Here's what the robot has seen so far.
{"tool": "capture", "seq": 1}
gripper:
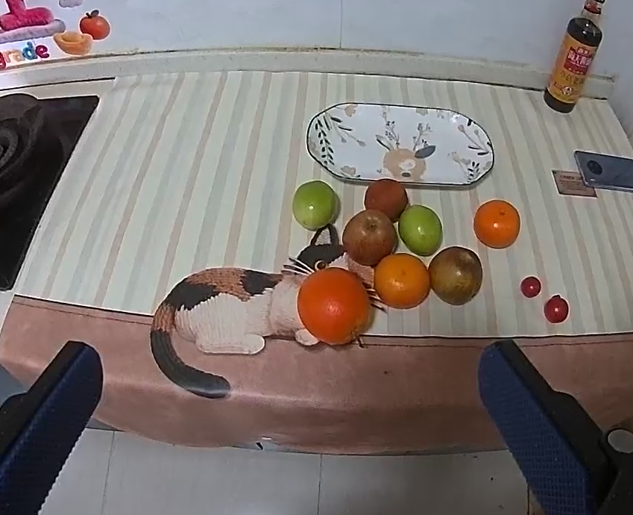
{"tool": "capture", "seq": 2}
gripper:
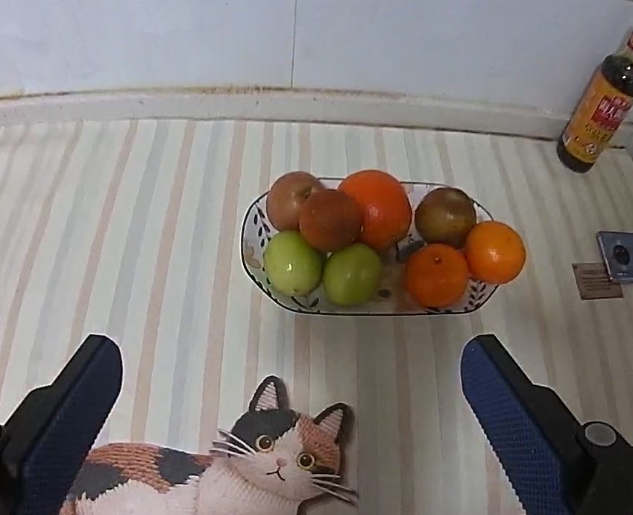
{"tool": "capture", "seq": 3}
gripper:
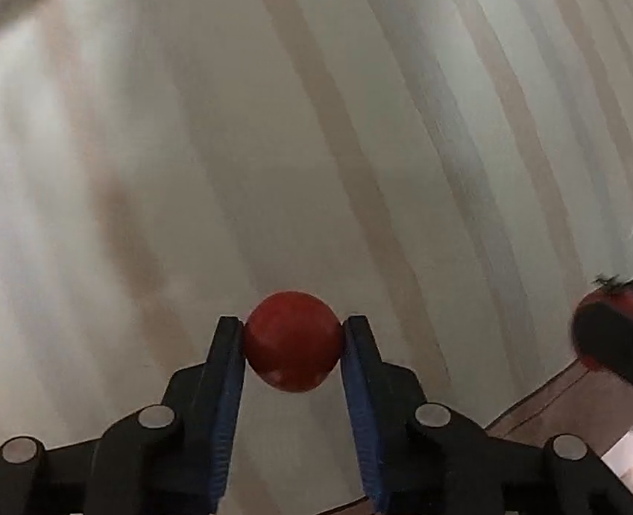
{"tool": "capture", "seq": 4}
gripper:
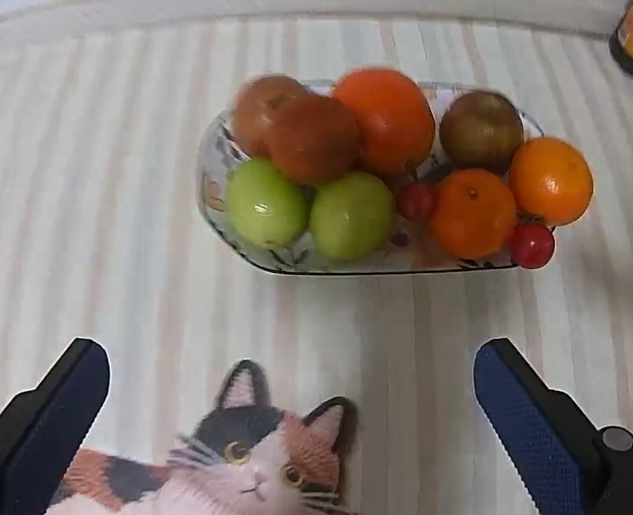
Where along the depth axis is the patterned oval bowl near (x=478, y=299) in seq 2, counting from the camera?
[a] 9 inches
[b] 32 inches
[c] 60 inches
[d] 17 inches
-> d
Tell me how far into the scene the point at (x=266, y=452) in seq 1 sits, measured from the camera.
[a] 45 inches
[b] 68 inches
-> a
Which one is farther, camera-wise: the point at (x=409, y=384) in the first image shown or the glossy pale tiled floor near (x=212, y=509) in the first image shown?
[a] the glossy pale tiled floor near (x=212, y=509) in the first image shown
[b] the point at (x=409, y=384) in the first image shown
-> a
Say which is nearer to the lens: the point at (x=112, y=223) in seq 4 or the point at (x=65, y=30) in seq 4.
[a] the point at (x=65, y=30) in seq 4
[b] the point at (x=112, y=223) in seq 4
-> b
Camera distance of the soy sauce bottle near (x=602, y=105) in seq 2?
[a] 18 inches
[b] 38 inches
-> a
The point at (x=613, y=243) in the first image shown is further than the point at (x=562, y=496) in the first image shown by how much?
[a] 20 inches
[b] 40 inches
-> a
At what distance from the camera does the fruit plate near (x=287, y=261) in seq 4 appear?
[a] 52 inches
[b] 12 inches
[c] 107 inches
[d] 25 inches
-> b
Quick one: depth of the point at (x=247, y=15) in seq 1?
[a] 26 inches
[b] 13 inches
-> a
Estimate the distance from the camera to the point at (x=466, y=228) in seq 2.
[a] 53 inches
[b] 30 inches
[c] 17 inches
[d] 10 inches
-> c
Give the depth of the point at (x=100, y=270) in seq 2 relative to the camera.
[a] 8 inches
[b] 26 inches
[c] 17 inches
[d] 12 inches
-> c
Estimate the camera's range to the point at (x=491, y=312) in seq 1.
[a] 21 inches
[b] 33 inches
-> a
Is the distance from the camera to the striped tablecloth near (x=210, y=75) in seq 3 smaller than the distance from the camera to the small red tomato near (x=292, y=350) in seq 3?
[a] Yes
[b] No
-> b
